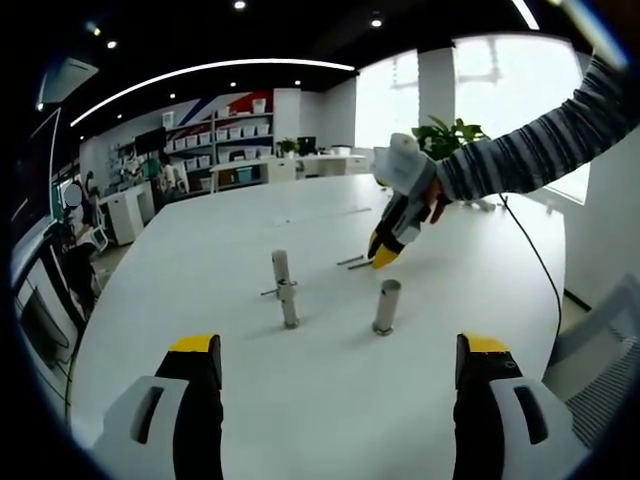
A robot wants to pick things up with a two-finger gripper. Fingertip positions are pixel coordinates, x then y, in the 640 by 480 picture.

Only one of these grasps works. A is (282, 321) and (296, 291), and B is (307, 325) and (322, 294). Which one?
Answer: A

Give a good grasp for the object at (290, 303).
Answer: [[265, 298], [311, 313]]

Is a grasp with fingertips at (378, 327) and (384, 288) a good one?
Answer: Yes

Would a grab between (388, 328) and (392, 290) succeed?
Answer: Yes

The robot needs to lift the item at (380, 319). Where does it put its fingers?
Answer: [[363, 304], [410, 310]]

